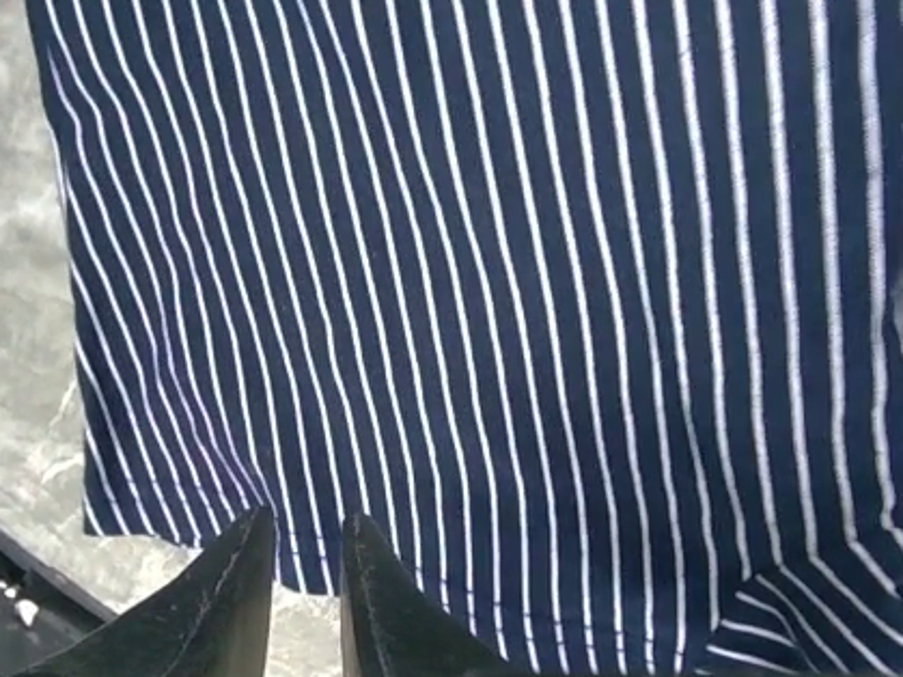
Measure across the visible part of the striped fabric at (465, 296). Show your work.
Real span ≈ 18.4 cm
Edge pixels: (76, 296), (895, 296)
Apparent span = 895 − 76 = 819 px
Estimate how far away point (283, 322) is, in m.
0.202
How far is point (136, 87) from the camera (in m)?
0.195
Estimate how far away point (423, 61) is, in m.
0.165
